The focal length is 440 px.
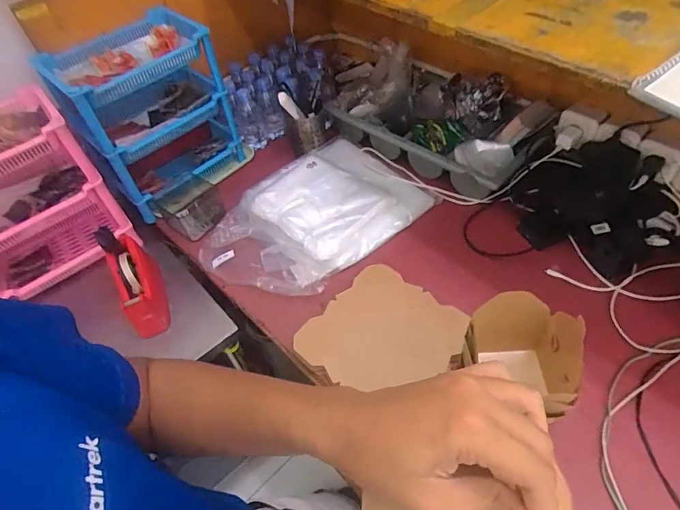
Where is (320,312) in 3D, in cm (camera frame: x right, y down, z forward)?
(-3.6, 10.9, 84.3)

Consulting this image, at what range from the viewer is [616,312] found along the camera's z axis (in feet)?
2.647

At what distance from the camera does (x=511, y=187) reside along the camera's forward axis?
99.8cm

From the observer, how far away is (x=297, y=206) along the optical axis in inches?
39.25

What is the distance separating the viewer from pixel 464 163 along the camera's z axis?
998mm

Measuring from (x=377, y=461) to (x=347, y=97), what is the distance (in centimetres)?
103.8

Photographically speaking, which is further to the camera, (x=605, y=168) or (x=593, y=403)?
(x=605, y=168)

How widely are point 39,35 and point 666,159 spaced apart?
4.143 feet

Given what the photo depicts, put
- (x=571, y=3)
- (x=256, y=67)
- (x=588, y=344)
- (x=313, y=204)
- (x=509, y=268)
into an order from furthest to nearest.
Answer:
1. (x=256, y=67)
2. (x=313, y=204)
3. (x=509, y=268)
4. (x=588, y=344)
5. (x=571, y=3)

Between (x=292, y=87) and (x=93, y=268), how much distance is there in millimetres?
652

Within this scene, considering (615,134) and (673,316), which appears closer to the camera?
(673,316)

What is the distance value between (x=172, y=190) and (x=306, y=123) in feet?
1.163

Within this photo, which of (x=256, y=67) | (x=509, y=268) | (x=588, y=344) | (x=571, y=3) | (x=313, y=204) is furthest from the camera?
(x=256, y=67)

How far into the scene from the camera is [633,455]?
658mm

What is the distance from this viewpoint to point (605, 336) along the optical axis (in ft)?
2.549

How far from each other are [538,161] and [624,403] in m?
0.526

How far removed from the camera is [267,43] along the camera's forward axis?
1.232 m

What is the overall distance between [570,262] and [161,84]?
943mm

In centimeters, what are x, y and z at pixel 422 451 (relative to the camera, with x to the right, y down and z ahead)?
(4.4, 10.4, 23.6)

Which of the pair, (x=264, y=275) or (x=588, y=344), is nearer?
(x=588, y=344)

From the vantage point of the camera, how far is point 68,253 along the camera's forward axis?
992 millimetres

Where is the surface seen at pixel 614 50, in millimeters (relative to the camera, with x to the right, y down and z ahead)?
(353, -263, 571)

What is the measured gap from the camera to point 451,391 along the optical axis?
25.0 cm
